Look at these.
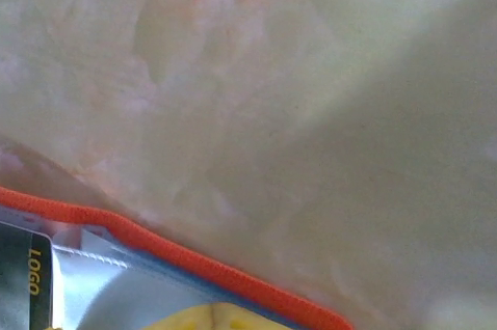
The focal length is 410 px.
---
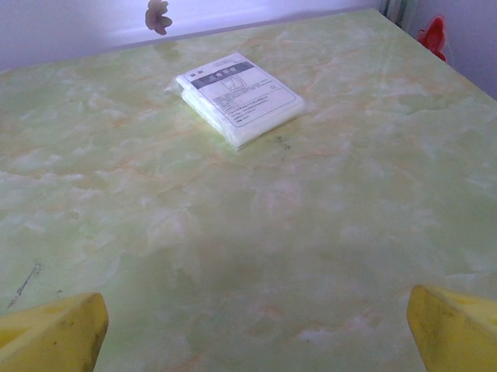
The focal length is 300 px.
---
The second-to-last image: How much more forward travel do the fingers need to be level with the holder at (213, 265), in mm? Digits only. 12
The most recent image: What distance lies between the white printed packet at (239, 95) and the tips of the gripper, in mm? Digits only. 188
